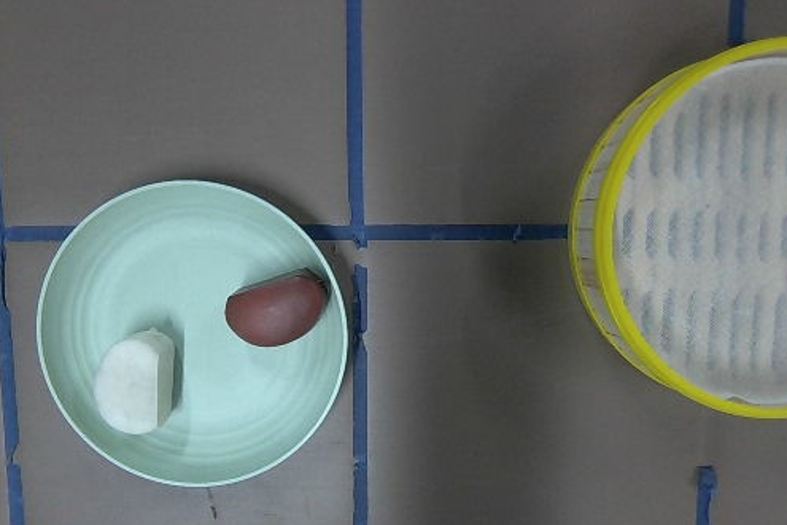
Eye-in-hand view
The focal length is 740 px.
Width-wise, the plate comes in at 0.196 meters.
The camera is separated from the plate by 0.485 meters.
